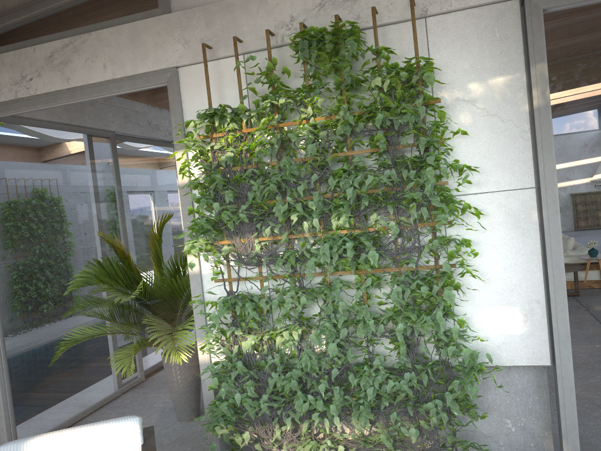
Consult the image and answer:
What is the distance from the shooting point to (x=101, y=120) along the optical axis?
346 centimetres

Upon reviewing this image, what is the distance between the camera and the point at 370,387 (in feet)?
9.32

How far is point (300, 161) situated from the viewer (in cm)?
291

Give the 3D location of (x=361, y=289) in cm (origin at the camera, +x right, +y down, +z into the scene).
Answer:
(33, 35, 283)

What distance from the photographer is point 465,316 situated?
284 centimetres

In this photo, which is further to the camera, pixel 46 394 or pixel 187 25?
pixel 46 394

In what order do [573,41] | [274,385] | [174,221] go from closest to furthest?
[573,41]
[274,385]
[174,221]

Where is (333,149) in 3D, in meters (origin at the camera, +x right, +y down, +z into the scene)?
(0.18, -0.41, 2.83)

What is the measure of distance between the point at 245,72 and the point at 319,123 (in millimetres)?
524

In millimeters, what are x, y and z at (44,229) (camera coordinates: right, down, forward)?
(-1799, 31, 3655)

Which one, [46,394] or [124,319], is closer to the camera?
[124,319]

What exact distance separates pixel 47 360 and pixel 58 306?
417mm

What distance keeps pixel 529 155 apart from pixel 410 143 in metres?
0.61

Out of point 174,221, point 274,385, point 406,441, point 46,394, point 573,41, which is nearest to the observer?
point 573,41

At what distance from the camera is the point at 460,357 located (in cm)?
287

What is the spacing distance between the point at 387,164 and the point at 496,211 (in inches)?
24.8

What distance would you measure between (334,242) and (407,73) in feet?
3.13

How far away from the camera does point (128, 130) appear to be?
3402 millimetres

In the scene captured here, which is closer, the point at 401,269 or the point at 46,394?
the point at 401,269

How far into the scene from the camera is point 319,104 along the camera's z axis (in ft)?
8.97

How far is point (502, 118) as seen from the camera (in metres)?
2.72

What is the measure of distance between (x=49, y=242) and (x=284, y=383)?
6.54 feet

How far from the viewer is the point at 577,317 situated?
8.86 feet
